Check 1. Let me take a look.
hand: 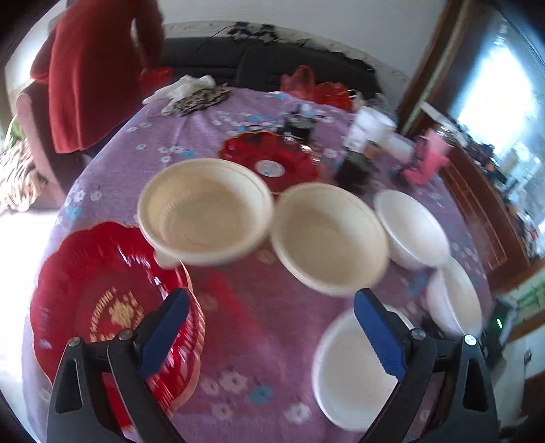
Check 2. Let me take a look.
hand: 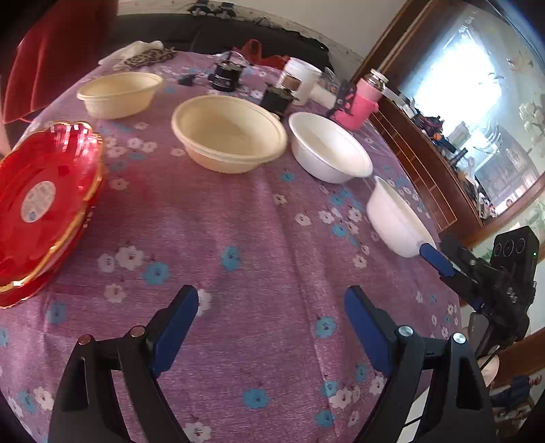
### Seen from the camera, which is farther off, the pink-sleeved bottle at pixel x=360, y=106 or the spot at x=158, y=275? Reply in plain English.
The pink-sleeved bottle at pixel x=360, y=106.

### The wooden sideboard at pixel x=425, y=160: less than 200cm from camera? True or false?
true

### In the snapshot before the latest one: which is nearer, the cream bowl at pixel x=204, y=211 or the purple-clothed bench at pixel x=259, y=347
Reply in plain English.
The closer one is the purple-clothed bench.

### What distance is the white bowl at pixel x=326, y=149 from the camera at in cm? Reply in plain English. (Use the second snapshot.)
36.0cm from the camera.

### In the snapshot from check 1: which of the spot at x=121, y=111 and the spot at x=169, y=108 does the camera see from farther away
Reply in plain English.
The spot at x=121, y=111 is further.

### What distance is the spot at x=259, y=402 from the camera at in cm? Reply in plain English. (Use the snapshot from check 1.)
About 15.4cm from the camera.

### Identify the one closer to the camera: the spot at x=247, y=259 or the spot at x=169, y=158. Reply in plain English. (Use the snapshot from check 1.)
That's the spot at x=247, y=259.

